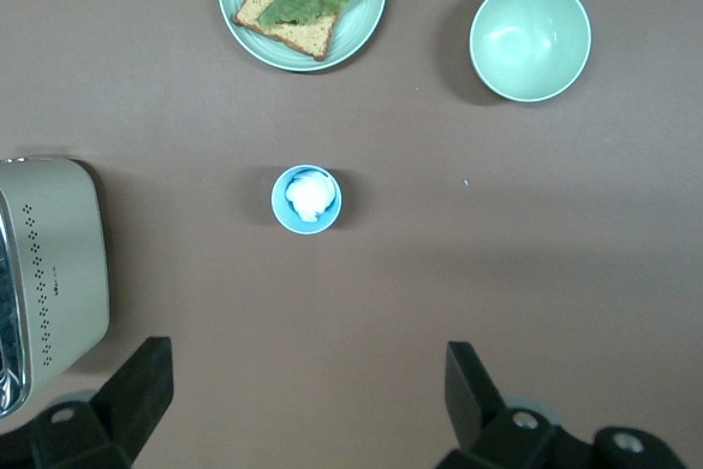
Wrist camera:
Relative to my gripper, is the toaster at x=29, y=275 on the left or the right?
left
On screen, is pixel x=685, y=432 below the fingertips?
yes
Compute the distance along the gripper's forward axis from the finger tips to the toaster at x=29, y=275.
approx. 288 mm
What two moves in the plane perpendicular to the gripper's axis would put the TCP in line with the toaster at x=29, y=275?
296 mm to the left, then 48 mm down
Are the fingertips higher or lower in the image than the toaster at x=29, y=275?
lower
